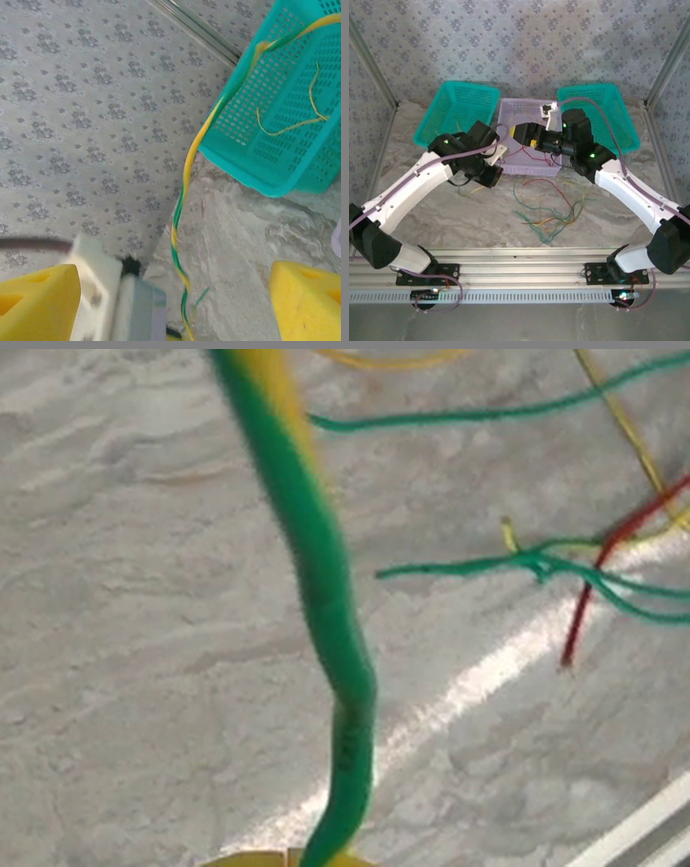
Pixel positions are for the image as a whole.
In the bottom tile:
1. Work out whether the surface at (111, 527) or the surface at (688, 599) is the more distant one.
surface at (688, 599)
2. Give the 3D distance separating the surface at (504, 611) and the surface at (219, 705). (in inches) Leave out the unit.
3.8
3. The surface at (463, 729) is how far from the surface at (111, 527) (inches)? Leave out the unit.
5.1
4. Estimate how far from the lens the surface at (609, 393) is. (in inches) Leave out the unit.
12.0
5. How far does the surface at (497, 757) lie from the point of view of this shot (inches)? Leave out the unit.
12.5
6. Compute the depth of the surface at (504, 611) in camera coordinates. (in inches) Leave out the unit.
12.1
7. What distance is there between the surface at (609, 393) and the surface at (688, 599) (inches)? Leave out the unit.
2.9
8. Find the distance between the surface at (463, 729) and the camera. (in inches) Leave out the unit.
12.3
